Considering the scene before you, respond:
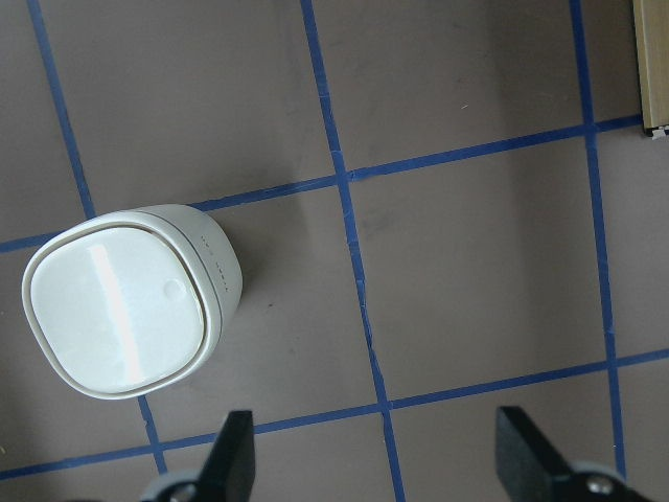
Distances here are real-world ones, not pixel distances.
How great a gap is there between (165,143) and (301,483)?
0.38 m

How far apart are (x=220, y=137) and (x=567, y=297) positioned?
0.38 meters

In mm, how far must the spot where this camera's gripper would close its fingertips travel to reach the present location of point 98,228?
257

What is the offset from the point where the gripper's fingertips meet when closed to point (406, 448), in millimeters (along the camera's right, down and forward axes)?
(59, 154, 356)

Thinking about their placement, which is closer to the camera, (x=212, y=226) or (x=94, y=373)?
(x=94, y=373)

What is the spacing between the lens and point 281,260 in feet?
1.56

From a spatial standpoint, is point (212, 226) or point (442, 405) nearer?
point (212, 226)

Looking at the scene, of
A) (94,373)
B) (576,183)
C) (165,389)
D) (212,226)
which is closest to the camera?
(94,373)

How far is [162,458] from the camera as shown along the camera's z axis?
0.52 m

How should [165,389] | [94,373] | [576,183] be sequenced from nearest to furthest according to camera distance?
[94,373], [576,183], [165,389]

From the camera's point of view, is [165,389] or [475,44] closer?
[475,44]

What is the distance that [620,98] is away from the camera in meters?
0.45

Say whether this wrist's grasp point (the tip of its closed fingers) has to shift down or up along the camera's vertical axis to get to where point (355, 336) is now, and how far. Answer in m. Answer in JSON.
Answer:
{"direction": "down", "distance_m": 0.030}

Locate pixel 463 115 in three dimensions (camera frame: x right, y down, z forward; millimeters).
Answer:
(115, -124, 452)

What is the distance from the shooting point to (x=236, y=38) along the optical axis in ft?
1.44

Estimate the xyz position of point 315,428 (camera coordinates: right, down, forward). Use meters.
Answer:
(-0.027, 0.191, 0.510)

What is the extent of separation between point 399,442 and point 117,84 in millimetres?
453

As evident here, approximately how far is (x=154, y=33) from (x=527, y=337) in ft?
1.52

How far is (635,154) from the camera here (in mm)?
460

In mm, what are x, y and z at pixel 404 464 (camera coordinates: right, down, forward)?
(68, 233, 519)

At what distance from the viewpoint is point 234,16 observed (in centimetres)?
43.5

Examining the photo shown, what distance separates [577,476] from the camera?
0.11m

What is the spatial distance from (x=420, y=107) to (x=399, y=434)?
335mm

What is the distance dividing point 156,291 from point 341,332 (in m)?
0.21

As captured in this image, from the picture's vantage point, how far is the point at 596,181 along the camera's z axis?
0.47m

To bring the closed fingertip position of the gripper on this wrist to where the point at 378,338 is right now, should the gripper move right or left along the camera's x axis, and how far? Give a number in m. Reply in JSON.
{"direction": "right", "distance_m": 0.028}

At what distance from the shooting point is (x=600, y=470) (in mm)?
523
